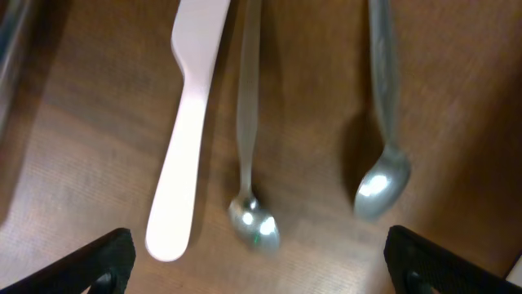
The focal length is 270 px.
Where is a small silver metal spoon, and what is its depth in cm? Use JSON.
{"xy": [385, 180], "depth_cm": 12.6}
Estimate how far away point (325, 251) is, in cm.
14.9
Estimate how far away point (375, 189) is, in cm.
12.8
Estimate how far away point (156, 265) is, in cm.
14.8
